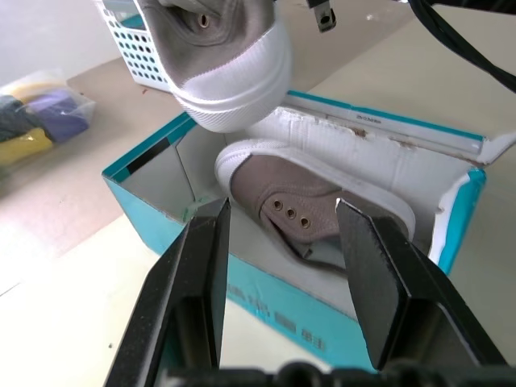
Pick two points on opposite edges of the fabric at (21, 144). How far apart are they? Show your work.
Real span ≈ 2.3 cm
Edges: (19, 137), (26, 155)
Span in pixels = √((26 - 19)² + (155 - 137)²) = 19 px
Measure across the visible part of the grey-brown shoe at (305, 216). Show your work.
Real span ≈ 7.0 cm
Edges: (289, 252), (329, 166)
Span in pixels = √((329 - 289)² + (252 - 166)²) = 95 px
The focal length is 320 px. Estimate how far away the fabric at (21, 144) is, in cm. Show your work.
Distance = focal length × real span / span in pixels = 320 × 2.3 / 19 = 38.7 cm
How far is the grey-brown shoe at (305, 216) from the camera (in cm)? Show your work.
Distance = focal length × real span / span in pixels = 320 × 7.0 / 95 = 23.6 cm
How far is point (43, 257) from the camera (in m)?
0.286
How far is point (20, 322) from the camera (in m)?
0.247
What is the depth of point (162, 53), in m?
0.176
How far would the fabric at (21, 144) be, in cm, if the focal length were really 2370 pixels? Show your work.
Distance = focal length × real span / span in pixels = 2370 × 2.3 / 19 = 286.9 cm
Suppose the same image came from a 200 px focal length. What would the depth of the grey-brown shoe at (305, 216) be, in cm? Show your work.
Distance = focal length × real span / span in pixels = 200 × 7.0 / 95 = 14.7 cm
